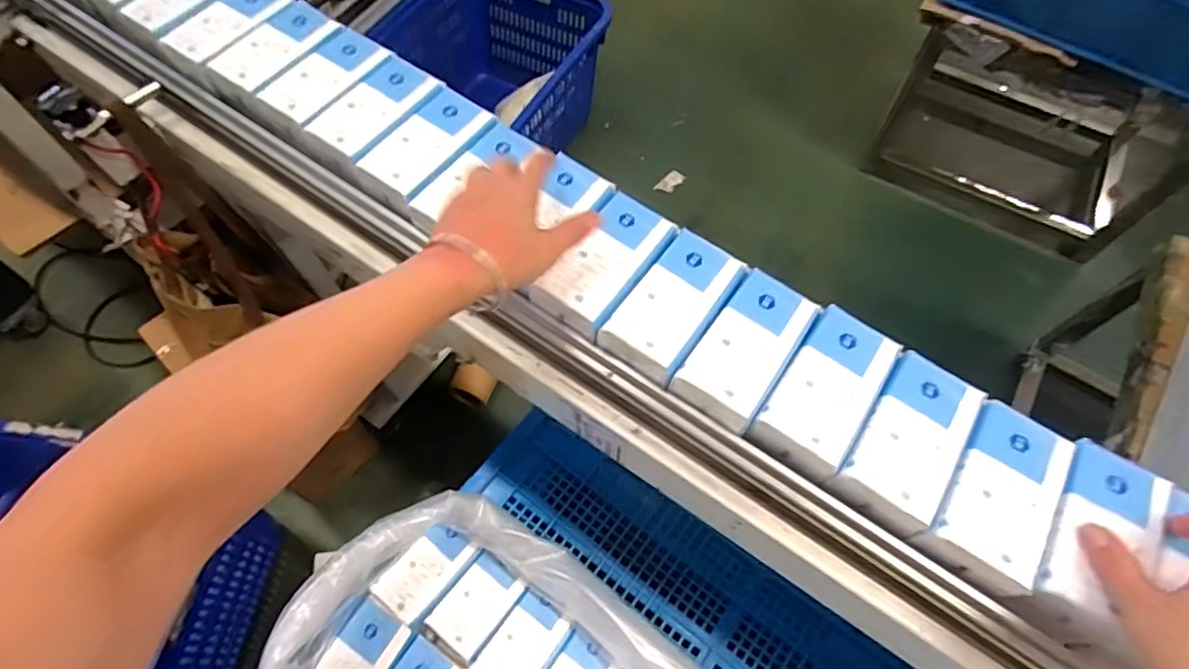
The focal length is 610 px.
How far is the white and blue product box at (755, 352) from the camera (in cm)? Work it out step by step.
Opposite edges: (784, 284), (702, 412)
Actual size ≈ 11.9 cm
Size in the image = √((784 - 702)² + (412 - 284)²) = 152 px
Depth = focal length · actual size / size in the image = 610 · 11.9 / 152 = 47.8 cm
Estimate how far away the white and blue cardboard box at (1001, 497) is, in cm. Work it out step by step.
Opposite edges: (1047, 428), (964, 579)
Actual size ≈ 12.3 cm
Size in the image = √((1047 - 964)² + (579 - 428)²) = 172 px
Depth = focal length · actual size / size in the image = 610 · 12.3 / 172 = 43.6 cm
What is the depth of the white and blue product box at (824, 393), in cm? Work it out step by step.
Opposite edges: (871, 327), (786, 464)
Actual size ≈ 12.3 cm
Size in the image = √((871 - 786)² + (464 - 327)²) = 161 px
Depth = focal length · actual size / size in the image = 610 · 12.3 / 161 = 46.6 cm
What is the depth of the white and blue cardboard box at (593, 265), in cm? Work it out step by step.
Opposite edges: (644, 206), (556, 317)
Actual size ≈ 11.7 cm
Size in the image = √((644 - 556)² + (317 - 206)²) = 142 px
Depth = focal length · actual size / size in the image = 610 · 11.7 / 142 = 50.3 cm
